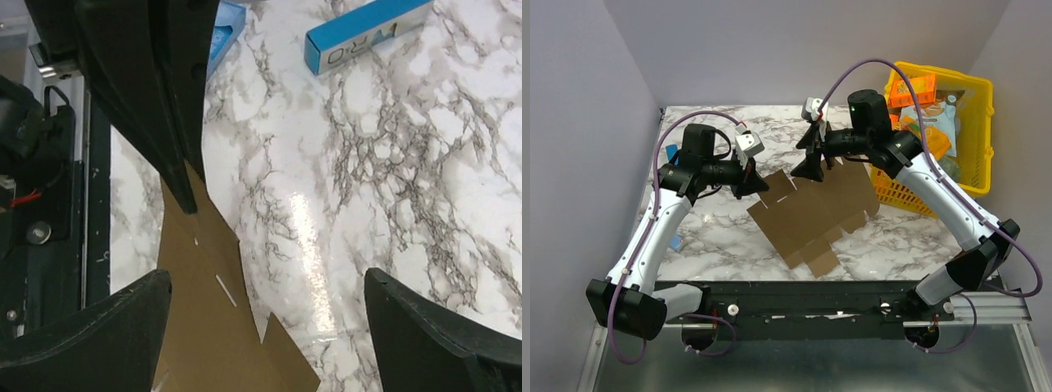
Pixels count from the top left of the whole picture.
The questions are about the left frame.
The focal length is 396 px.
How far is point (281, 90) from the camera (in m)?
0.56
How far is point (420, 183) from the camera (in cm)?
50.0
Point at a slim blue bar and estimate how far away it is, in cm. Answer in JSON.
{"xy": [369, 27], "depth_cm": 52.5}
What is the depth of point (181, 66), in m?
0.16
